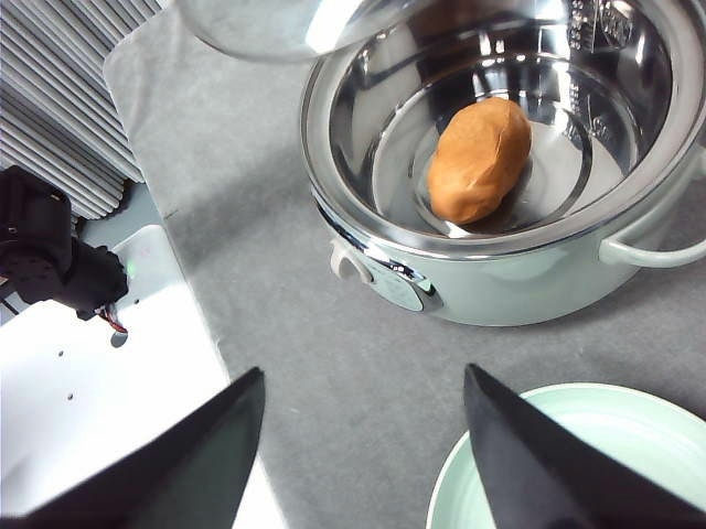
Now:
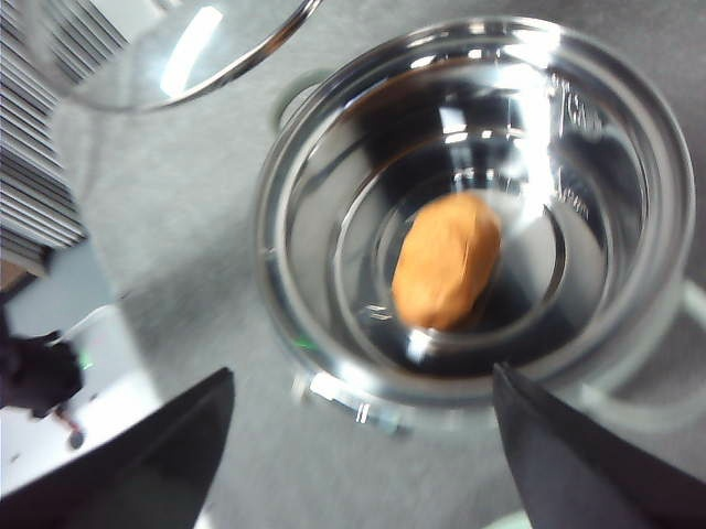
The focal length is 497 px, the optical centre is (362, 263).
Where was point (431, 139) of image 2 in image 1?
[471, 62]
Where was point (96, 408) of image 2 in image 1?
[139, 311]
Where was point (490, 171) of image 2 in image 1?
[523, 90]
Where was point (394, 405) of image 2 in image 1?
[427, 256]
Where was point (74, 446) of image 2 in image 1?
[115, 346]
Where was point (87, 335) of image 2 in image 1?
[134, 248]
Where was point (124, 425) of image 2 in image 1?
[165, 326]
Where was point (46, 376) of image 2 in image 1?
[96, 276]
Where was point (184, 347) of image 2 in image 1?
[224, 258]
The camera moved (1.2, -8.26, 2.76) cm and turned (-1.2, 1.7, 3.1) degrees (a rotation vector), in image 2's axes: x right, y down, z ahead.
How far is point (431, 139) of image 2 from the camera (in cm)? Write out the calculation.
Match in image 1: (471, 62)
Lens distortion: small
Without the rotation = (471, 62) rotated by (1.2, -1.7, -3.1) degrees = (445, 46)
Shift in y = 46 - 139 = -93 px
Pixels from centre = 46 - 263 = -217 px
Depth = (focal length × move down - pixels from centre × move ahead) / shift = (497 × (-8.26) - (-217) × 2.76) / (-93) = (-4105.22 - (-598.92)) / (-93) = -3506.3 / (-93) = 37.7 cm
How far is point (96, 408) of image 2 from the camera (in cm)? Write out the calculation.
Match in image 1: (139, 311)
Lens distortion: small
Without the rotation = (139, 311) rotated by (1.2, -1.7, -3.1) degrees = (124, 314)
Shift in y = 314 - 408 = -94 px
Pixels from centre = 314 - 263 = 51 px
Depth = (focal length × move down - pixels from centre × move ahead) / shift = (497 × (-8.26) - 51 × 2.76) / (-94) = (-4105.22 - 140.76) / (-94) = -4245.98 / (-94) = 45.2 cm
